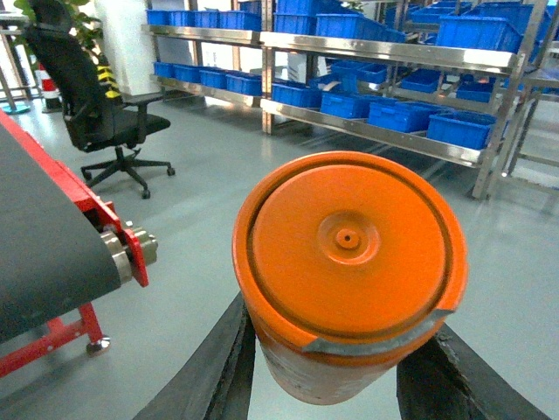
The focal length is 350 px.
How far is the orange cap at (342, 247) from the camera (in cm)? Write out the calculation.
Physical size ≈ 4.4 cm
Edges: (233, 255), (464, 240)
Apparent size = sqrt((464 - 233)^2 + (255 - 240)^2) = 231 px
Distance from the camera = focal length * physical size / apparent size = 350 * 4.4 / 231 = 6.7 cm
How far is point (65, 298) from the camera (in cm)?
47.6
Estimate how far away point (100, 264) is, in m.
0.50
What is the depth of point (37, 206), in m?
0.58
